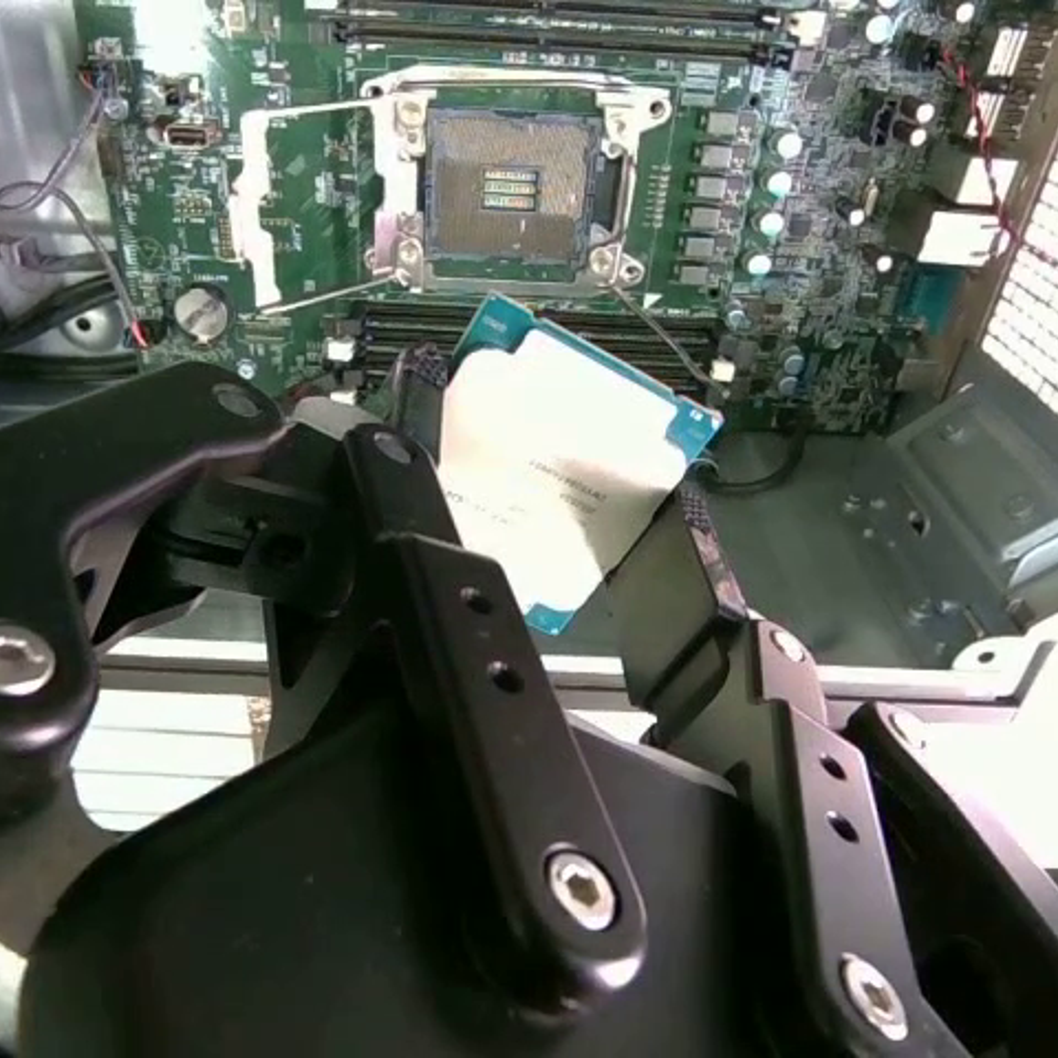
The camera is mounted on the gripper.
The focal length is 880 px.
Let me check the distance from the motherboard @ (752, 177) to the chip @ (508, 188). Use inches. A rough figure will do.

About 3 in apart.

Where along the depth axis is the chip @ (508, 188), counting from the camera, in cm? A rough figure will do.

Maybe 30 cm.

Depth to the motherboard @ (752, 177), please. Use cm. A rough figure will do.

Maybe 30 cm.

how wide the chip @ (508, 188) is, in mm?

About 57 mm across.

